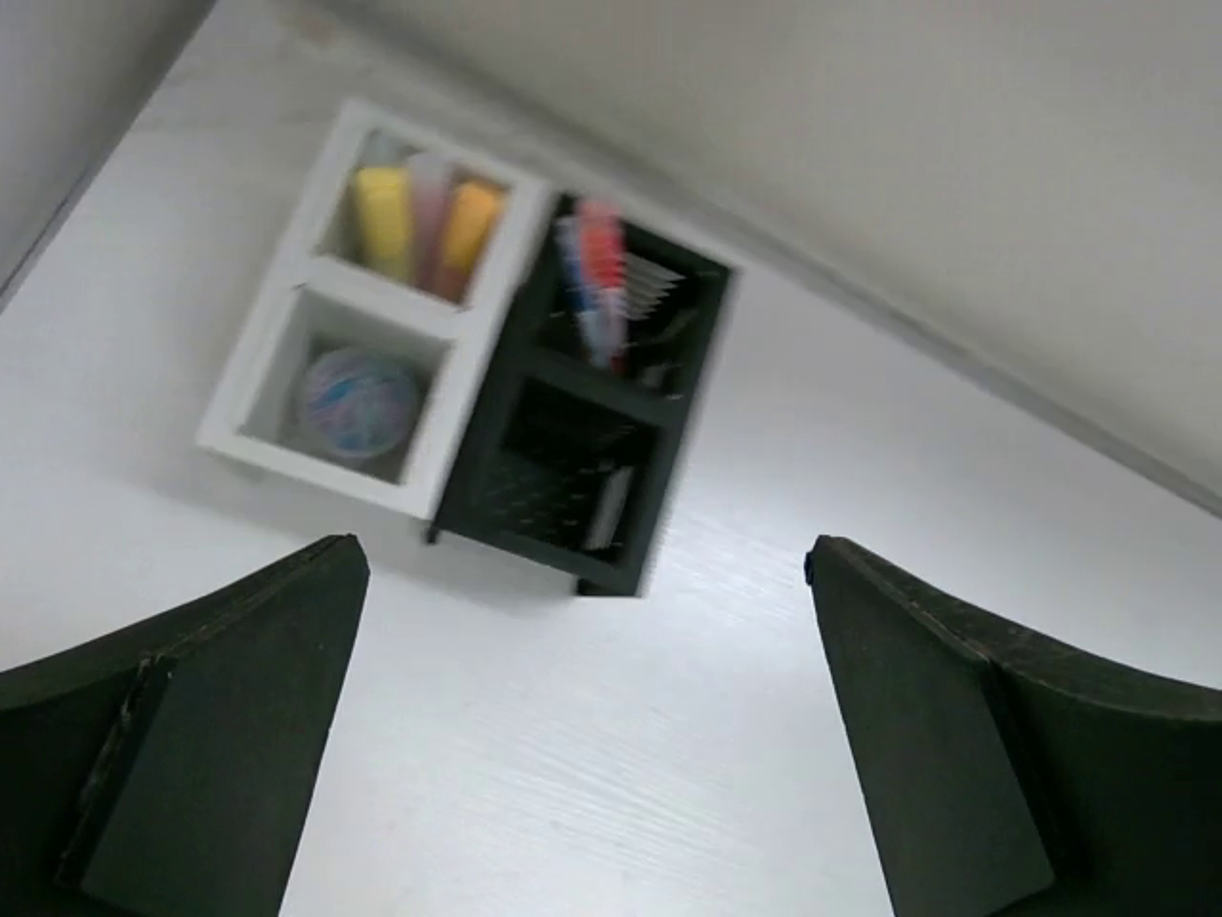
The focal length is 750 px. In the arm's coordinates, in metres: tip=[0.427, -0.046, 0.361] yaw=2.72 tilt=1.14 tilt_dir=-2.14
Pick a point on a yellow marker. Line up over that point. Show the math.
Yellow marker: at (379, 186)
Spot straight below the gripper: (444, 614)
Offset right in the picture ≈ -0.052 m
Offset up in the picture ≈ 0.198 m
Picture right, in the arm's axes = (cos(yaw), sin(yaw)) = (cos(2.72), sin(2.72)) = (-0.912, 0.409)
Picture up, in the arm's axes = (-sin(yaw), cos(yaw)) = (-0.409, -0.912)
Move = offset right * picture right + offset up * picture up = -0.052 * (-0.912, 0.409) + 0.198 * (-0.409, -0.912) = (-0.034, -0.202) m
Target = tip + move = (0.427, -0.046) + (-0.034, -0.202) = (0.393, -0.248) m
Distance to move = sqrt((-0.034)^2 + (-0.202)^2) = 0.205 m
Lined up before the move (within 0.02 m)? 0.205 >= 0.02, so no
